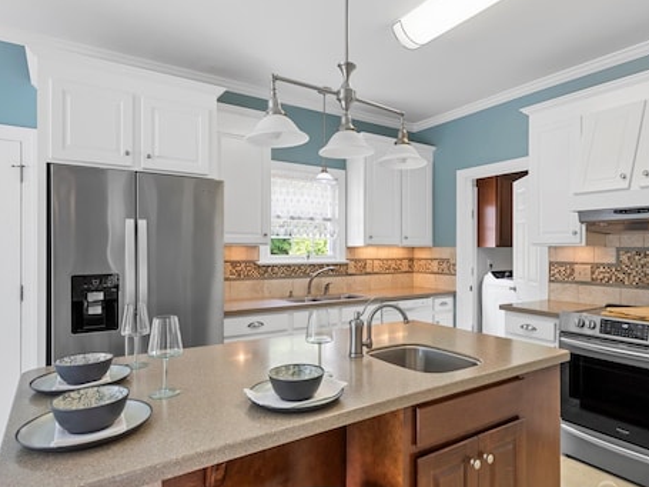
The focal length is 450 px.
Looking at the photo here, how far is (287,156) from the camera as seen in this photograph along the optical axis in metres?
4.18

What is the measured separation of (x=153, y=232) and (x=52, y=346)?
83 centimetres

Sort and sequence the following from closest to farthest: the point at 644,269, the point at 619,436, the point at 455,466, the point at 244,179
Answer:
the point at 455,466
the point at 619,436
the point at 644,269
the point at 244,179

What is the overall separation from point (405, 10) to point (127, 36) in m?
1.84

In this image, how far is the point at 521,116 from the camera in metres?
3.78

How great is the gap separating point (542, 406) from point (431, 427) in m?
0.66

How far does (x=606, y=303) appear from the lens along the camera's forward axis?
3230 millimetres

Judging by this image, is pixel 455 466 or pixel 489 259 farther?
pixel 489 259

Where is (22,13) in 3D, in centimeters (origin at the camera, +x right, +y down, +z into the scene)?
(-181, -139, 277)

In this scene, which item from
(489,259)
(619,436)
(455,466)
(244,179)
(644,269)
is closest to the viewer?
(455,466)

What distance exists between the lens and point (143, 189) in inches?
112

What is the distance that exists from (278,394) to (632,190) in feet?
8.31

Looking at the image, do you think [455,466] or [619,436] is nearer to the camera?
[455,466]

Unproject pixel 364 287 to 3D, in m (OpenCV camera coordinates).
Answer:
(0.43, 0.46, 4.70)

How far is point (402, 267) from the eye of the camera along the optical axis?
5065 millimetres

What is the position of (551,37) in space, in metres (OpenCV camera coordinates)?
(1.52, -1.37, 2.86)

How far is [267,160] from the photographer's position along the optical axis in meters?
3.80

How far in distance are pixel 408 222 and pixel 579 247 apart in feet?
5.48

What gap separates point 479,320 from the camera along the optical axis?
14.9 feet

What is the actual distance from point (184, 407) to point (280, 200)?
3035 mm

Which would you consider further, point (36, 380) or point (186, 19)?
point (186, 19)

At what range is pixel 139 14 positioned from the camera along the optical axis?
274 centimetres

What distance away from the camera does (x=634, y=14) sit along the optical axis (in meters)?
2.55
